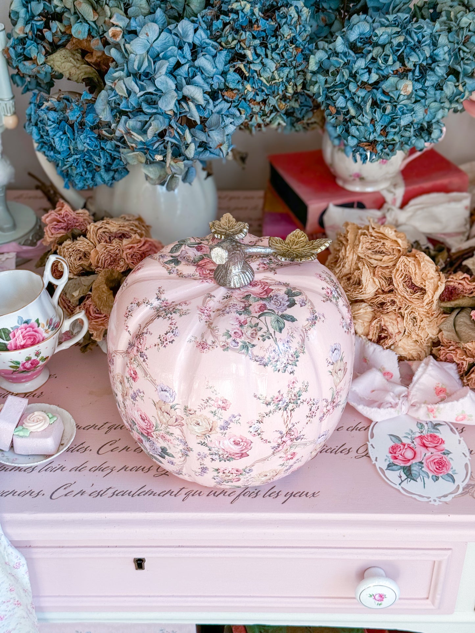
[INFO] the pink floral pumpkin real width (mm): 211
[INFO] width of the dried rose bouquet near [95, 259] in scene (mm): 133
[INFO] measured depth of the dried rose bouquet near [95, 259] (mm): 906
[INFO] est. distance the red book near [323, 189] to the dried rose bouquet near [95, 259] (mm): 302
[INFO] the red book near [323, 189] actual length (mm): 244
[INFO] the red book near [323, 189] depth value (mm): 1060
